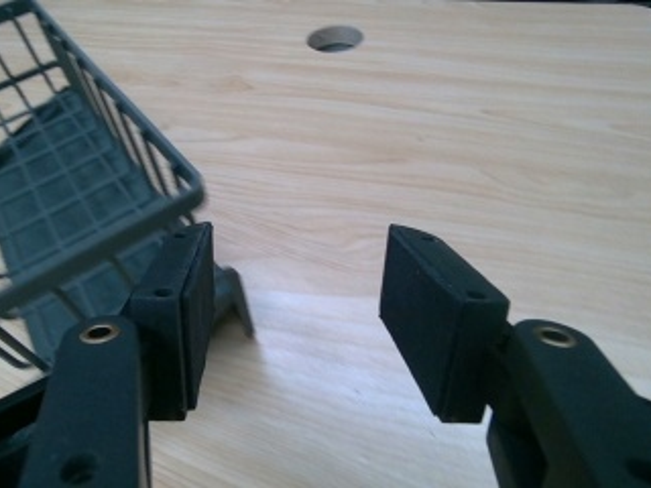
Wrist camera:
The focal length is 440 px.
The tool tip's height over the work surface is 0.099 m.
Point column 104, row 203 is 0.033 m above the work surface.
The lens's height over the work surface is 0.191 m.
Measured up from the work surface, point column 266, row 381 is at 0.000 m.
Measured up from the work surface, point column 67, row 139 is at 0.035 m.
